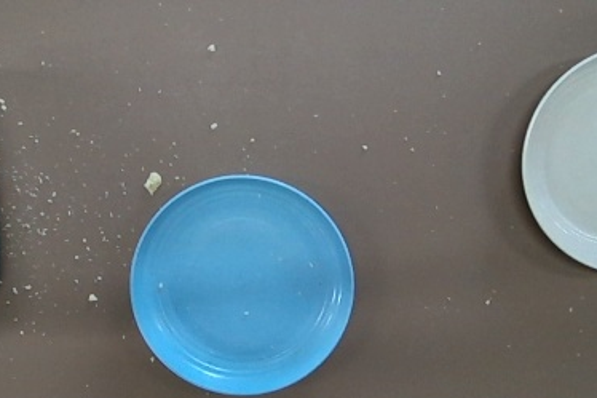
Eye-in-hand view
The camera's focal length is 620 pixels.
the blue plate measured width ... 197 mm.
